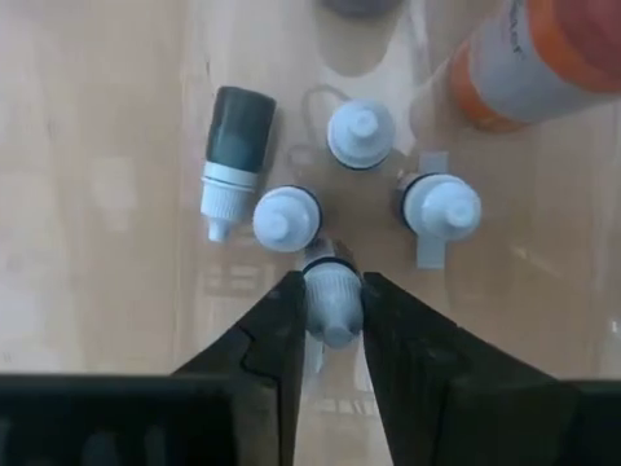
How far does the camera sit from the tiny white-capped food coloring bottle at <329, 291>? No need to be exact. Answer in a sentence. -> The depth of the tiny white-capped food coloring bottle at <329, 291> is 4 in.
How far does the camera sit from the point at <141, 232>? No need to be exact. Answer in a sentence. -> The depth of the point at <141, 232> is 6 in.
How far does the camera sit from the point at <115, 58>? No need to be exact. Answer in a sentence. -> The depth of the point at <115, 58> is 6 in.
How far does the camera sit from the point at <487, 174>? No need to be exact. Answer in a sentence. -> The depth of the point at <487, 174> is 6 in.
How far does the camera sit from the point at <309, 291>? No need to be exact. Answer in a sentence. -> The depth of the point at <309, 291> is 4 in.
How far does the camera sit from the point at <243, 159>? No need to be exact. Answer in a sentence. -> The depth of the point at <243, 159> is 5 in.
